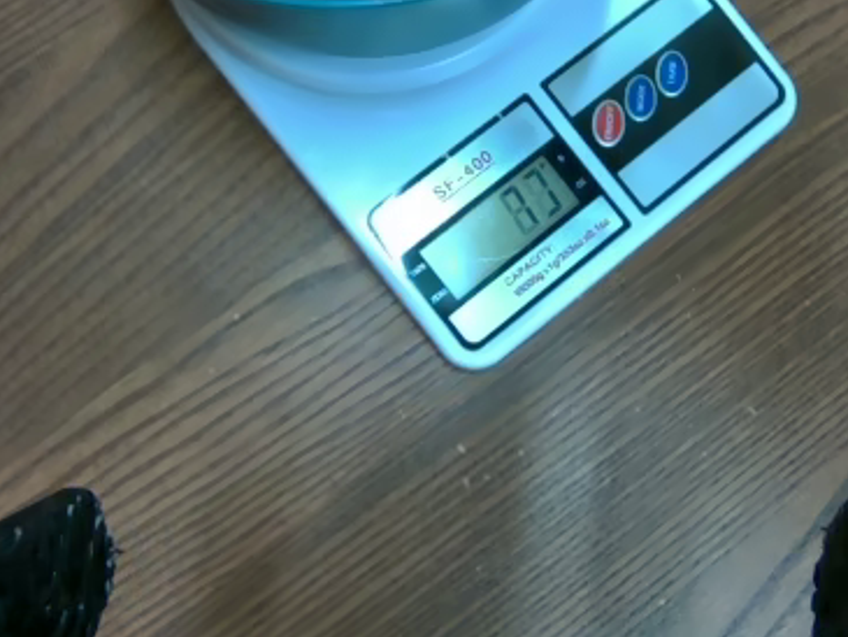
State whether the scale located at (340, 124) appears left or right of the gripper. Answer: Left.
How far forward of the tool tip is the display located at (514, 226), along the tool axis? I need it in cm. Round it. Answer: That'd be 16 cm.
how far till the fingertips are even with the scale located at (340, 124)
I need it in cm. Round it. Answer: Still 17 cm.
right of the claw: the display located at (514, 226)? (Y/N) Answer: Y
